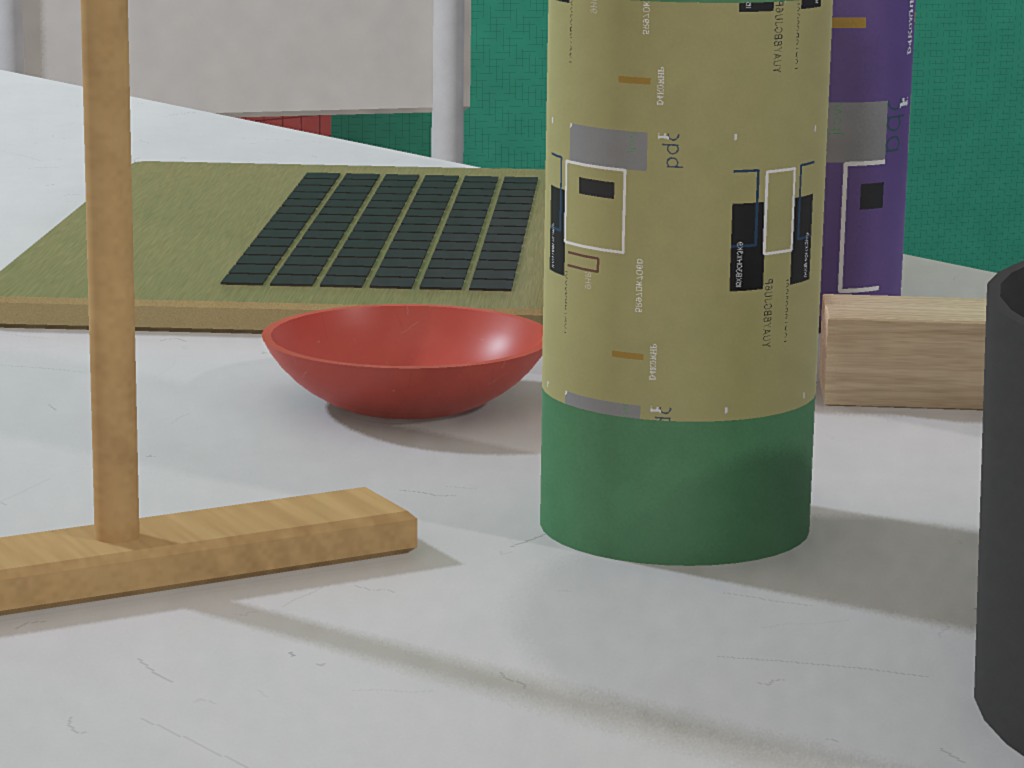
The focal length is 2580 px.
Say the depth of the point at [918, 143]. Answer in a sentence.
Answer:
I'd estimate 434 centimeters.
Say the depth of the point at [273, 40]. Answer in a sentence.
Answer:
I'd estimate 220 centimeters.
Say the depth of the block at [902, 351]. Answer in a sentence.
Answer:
I'd estimate 85 centimeters.
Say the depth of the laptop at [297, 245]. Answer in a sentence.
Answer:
I'd estimate 106 centimeters.
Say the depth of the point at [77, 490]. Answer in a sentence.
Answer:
I'd estimate 75 centimeters.
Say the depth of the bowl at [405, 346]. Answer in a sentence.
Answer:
I'd estimate 89 centimeters.
